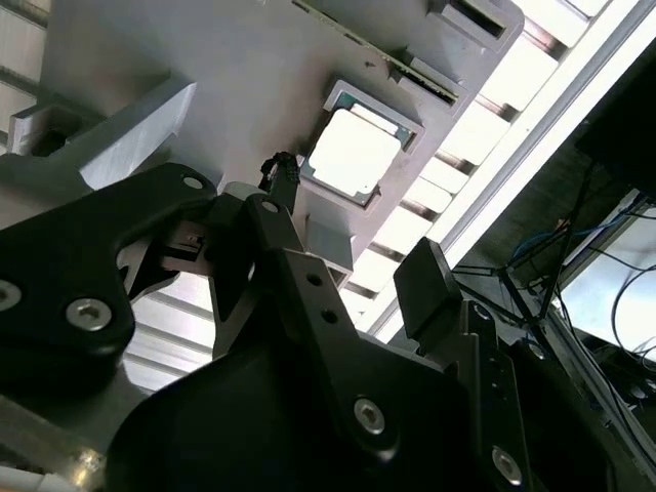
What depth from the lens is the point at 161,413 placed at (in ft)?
0.189

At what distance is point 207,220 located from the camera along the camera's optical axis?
0.106 m

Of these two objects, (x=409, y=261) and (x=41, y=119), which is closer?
(x=409, y=261)

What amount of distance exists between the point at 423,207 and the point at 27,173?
0.739ft

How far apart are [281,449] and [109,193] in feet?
0.220

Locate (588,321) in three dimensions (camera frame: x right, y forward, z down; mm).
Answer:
(856, 1312, 256)

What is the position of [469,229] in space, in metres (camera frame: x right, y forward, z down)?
(0.101, 0.286, -0.010)

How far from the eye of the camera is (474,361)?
9.3cm

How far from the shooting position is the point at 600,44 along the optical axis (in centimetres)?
22.1

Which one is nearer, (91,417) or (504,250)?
(91,417)

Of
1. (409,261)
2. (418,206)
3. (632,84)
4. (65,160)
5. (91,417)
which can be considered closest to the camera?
(91,417)

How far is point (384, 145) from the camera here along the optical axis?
0.749 feet

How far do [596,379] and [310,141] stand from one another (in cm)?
114.5

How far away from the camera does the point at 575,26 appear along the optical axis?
0.709ft

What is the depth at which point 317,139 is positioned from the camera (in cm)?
23.0

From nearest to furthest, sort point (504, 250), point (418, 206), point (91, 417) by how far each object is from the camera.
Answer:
point (91, 417) < point (418, 206) < point (504, 250)

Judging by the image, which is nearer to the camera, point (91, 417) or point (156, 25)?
point (91, 417)

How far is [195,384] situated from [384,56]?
182 millimetres

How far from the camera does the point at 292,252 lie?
9.6cm

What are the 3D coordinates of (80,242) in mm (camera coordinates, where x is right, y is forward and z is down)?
(-46, 76, 0)

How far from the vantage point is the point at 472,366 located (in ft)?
0.303

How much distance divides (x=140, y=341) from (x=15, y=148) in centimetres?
19.1

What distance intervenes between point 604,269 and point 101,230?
4.598ft
